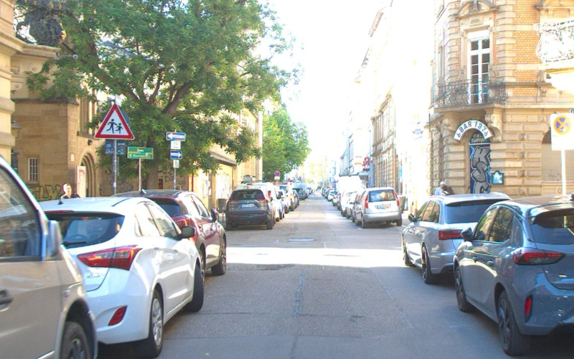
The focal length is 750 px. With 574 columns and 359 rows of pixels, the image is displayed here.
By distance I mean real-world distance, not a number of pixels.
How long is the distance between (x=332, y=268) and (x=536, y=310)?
801 cm

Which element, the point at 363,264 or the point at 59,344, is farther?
the point at 363,264

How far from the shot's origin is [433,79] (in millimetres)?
37366

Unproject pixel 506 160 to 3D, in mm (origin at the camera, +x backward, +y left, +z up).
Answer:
(-29024, -8692, 730)

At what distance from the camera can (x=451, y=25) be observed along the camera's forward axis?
102ft

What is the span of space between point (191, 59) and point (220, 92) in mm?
5201

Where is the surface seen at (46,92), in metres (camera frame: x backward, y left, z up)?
(-29.75, 9.30, 3.22)

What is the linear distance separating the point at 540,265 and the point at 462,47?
81.8 ft

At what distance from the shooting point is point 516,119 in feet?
95.1

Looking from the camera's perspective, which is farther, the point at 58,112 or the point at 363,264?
the point at 58,112

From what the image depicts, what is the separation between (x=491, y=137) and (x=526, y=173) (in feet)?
6.46

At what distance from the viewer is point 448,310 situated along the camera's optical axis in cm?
955

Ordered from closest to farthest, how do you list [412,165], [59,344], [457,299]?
[59,344], [457,299], [412,165]

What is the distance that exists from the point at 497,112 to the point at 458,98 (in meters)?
2.31

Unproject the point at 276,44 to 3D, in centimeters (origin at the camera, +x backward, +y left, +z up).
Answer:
(-3675, 49, 632)

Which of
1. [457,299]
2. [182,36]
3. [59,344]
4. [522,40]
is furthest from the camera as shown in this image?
[522,40]

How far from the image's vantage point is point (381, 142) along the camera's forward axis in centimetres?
6582

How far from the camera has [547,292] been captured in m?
6.61

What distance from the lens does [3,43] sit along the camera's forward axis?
14.7 meters

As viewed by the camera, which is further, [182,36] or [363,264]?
[182,36]

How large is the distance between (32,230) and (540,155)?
88.2 ft

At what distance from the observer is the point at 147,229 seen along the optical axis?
7351mm

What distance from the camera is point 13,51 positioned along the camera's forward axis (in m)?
15.4
